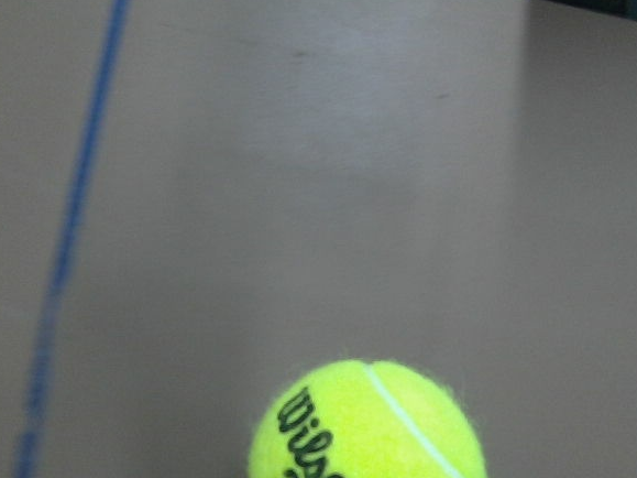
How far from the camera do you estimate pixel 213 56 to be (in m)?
0.338

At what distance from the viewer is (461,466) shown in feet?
0.499

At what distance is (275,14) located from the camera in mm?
344

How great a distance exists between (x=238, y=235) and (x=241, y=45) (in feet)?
0.415

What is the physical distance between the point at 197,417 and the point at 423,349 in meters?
0.148

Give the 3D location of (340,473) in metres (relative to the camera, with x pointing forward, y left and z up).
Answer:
(0.147, -0.006, -0.068)

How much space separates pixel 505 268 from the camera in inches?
13.30

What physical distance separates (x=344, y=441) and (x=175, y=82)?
264mm

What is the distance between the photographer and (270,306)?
0.322m

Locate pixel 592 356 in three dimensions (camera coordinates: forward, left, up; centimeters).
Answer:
(33.5, -18.2, -7.8)

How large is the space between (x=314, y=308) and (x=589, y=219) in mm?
197

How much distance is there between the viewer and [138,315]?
31.5 cm

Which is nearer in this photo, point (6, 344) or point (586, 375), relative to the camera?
point (6, 344)

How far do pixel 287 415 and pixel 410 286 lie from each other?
181 mm

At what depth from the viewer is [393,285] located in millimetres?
330

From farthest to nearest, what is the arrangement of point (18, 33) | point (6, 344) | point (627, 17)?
point (627, 17)
point (18, 33)
point (6, 344)

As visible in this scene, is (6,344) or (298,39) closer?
(6,344)

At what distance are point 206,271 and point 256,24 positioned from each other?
0.168m

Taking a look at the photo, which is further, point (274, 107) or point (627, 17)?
point (627, 17)

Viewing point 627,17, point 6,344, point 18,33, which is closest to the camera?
point 6,344

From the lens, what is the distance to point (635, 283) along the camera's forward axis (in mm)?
344

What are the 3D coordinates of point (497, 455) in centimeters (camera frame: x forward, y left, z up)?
(32.3, -11.5, -13.8)

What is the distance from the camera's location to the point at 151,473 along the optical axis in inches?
12.02
